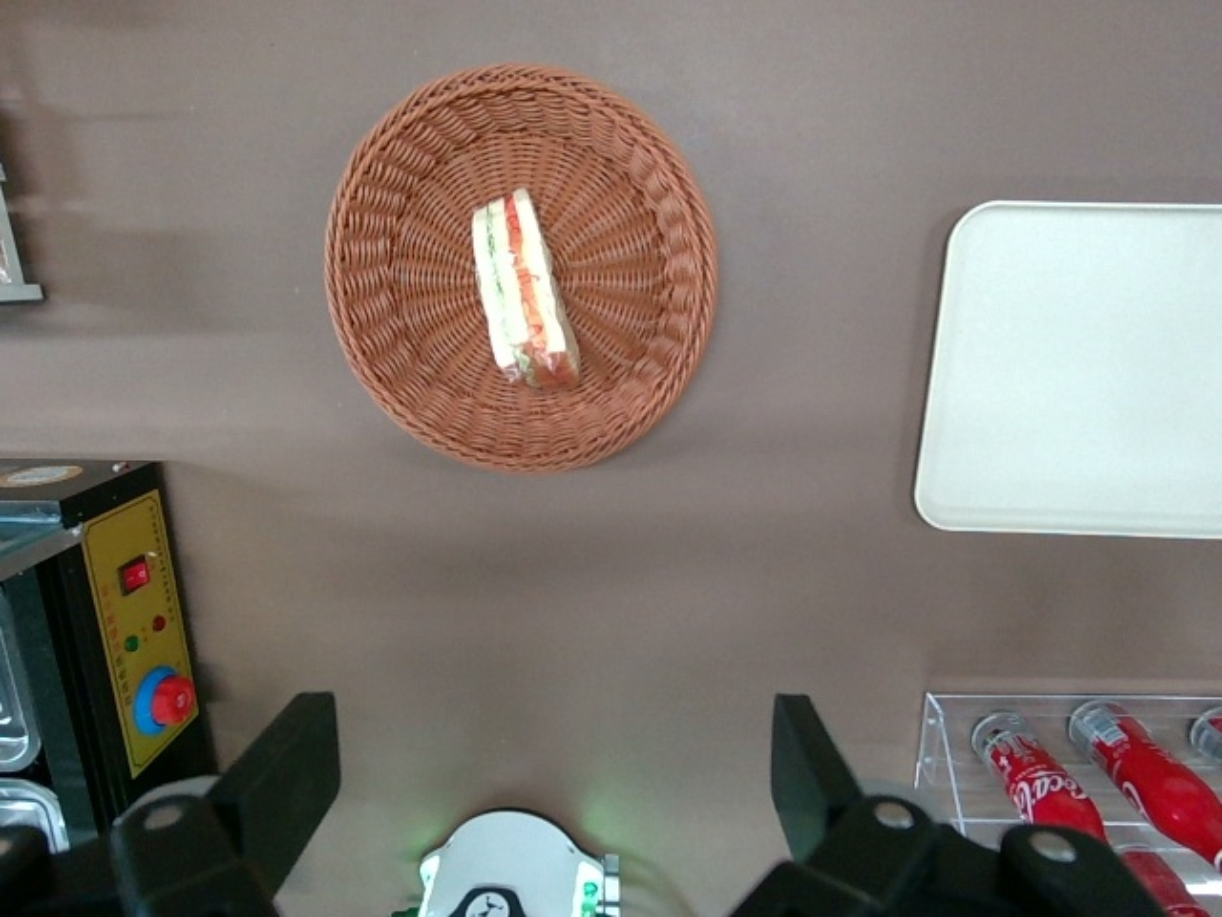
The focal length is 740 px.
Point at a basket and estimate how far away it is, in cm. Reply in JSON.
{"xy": [401, 346], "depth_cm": 60.2}
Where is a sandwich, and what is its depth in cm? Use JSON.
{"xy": [526, 289], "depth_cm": 50.6}
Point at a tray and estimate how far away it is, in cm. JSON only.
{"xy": [1089, 362], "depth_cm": 58.9}
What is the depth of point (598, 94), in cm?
51.0
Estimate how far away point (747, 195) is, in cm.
57.0
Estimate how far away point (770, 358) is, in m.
0.604
